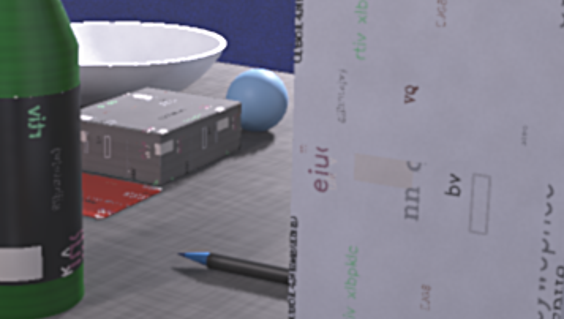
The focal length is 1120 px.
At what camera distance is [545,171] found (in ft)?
0.691

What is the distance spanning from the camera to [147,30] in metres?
0.864

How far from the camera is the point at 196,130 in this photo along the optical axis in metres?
0.629

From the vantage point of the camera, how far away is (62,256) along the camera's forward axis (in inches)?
17.42

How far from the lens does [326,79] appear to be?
0.226 metres

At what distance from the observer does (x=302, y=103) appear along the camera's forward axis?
0.230 m

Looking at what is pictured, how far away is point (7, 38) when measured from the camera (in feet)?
1.348

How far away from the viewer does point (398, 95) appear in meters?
0.220
